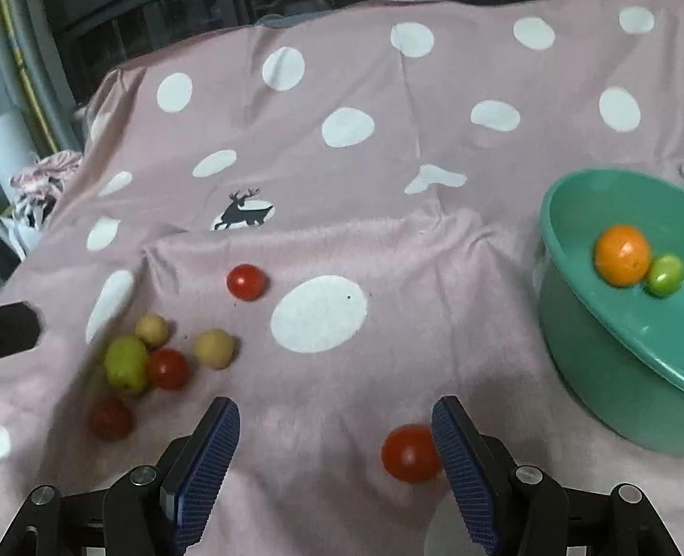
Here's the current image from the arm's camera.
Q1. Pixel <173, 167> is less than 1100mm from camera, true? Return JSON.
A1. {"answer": true}

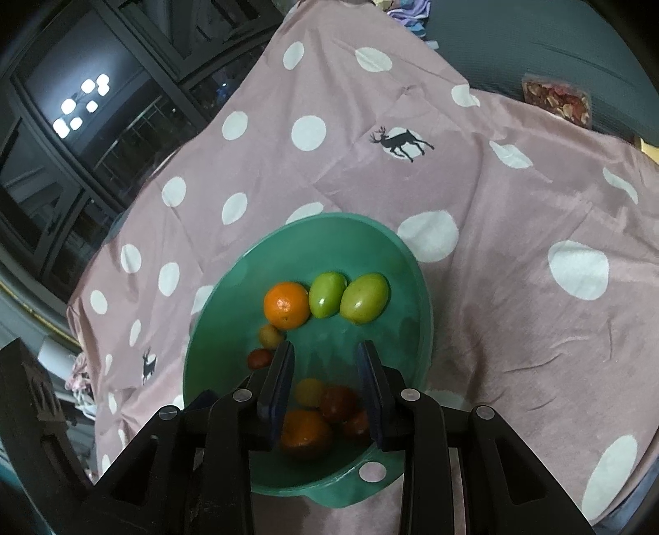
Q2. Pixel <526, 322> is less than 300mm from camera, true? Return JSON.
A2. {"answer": true}

